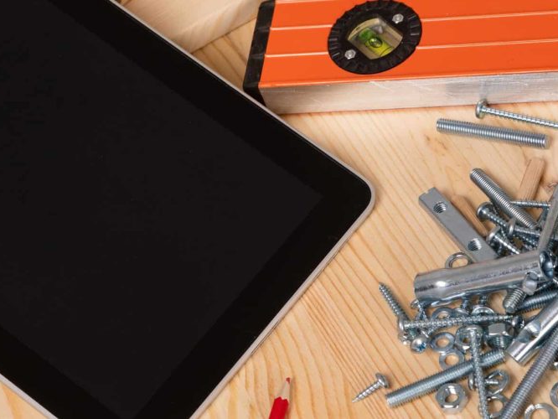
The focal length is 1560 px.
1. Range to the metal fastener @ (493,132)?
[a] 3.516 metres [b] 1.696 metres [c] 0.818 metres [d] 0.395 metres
[c]
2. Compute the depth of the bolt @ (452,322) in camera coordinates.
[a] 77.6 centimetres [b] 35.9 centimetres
[a]
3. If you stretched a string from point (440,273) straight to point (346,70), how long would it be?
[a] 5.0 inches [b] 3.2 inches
[a]
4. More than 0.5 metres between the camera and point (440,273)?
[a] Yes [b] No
[a]
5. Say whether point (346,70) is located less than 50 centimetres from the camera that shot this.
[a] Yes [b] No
[b]
